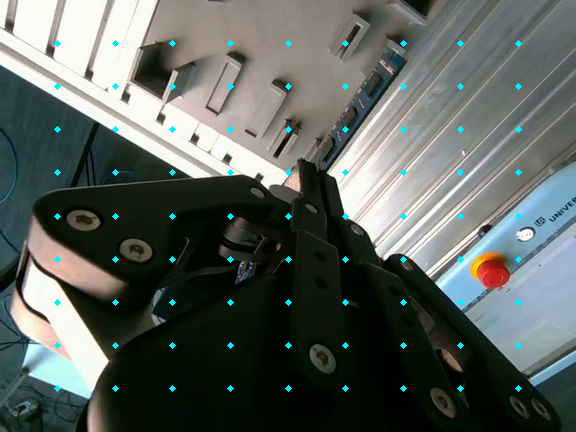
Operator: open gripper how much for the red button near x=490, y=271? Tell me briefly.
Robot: Probably around 3.5 cm.
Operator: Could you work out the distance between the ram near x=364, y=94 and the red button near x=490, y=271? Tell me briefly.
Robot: roughly 28.6 cm
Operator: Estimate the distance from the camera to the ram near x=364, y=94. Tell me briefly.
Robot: Looks like 15.7 cm.
